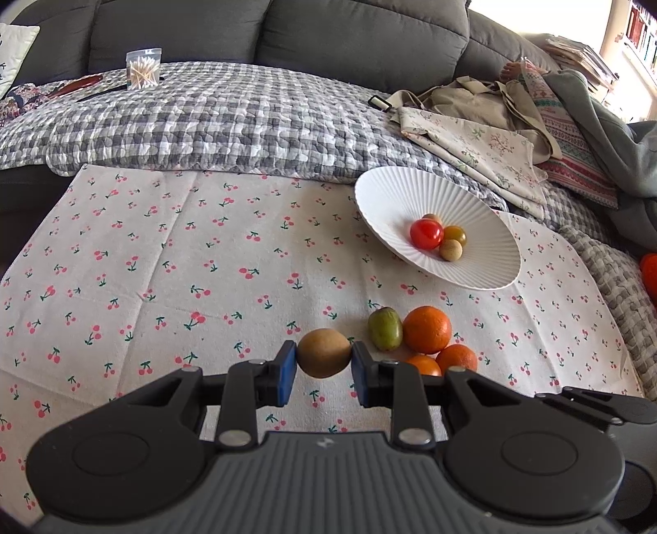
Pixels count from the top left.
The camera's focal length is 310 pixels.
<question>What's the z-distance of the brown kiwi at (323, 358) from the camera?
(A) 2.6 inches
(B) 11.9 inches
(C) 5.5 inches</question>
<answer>(C)</answer>
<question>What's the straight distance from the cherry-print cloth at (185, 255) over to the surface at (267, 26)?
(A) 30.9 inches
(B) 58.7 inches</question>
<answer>(A)</answer>
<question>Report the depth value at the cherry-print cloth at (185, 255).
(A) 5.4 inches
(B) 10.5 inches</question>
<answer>(B)</answer>
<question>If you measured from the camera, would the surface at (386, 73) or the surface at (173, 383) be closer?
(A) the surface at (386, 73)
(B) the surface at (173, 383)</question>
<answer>(B)</answer>
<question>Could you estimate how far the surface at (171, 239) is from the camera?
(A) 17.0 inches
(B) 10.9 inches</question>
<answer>(B)</answer>
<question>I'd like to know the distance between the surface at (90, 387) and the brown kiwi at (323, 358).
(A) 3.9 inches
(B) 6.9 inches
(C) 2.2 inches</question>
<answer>(B)</answer>
